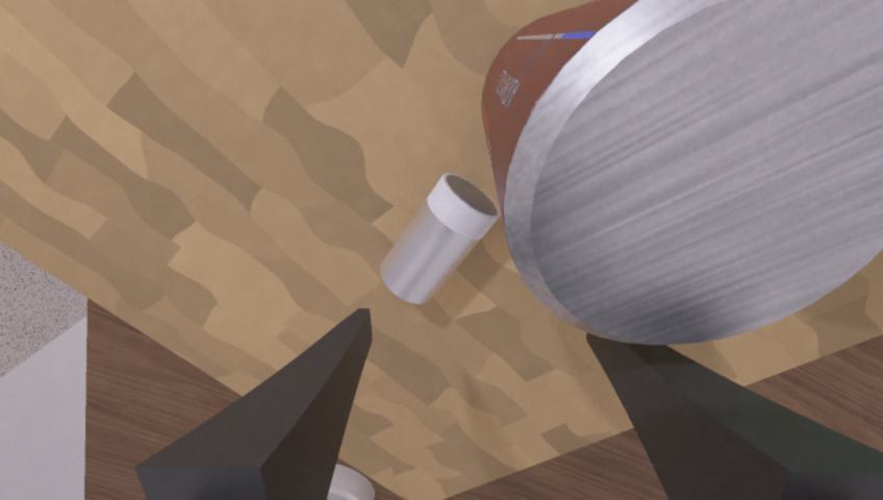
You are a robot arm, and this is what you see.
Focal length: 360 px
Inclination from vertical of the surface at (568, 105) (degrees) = 45
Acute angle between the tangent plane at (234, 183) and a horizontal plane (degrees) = 0
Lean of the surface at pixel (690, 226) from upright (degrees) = 90
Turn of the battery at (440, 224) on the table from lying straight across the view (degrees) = 56
